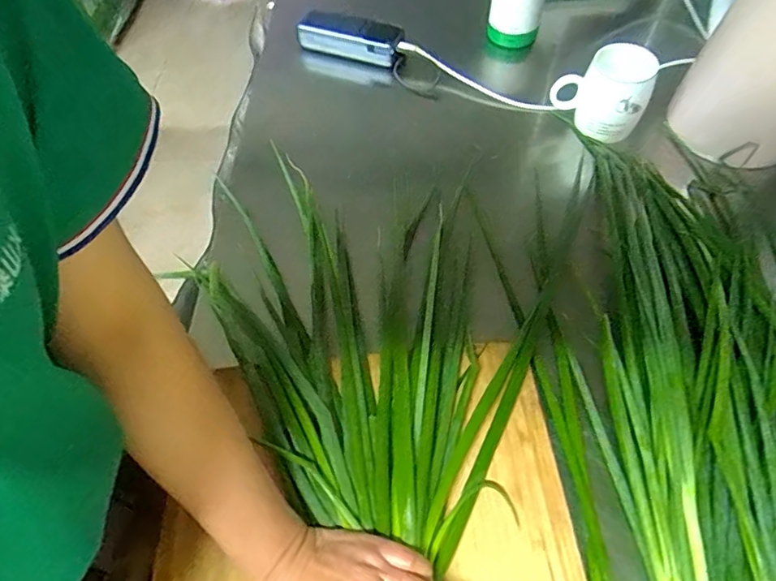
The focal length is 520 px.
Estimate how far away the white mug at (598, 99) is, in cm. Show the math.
Edges: (653, 52), (576, 129)
True size ≈ 13.9 cm
Apparent size = sqrt((653 - 576)^2 + (129 - 52)^2) = 109 px
Distance = focal length * true size / apparent size = 520 * 13.9 / 109 = 66.3 cm
